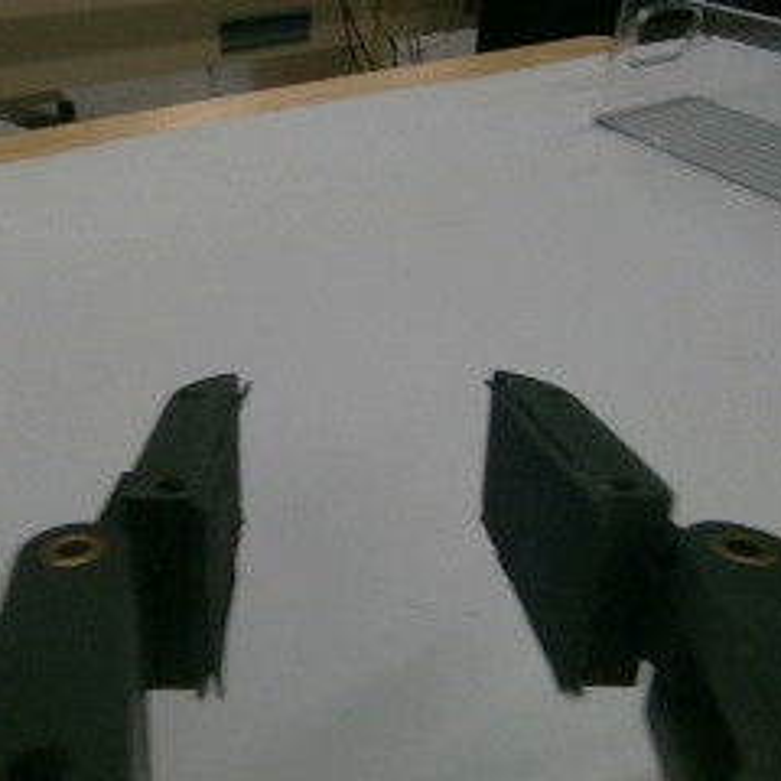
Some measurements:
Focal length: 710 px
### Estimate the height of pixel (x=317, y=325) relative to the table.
0.0 cm.

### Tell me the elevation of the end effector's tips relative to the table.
6.9 cm.

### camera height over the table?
14.8 cm.

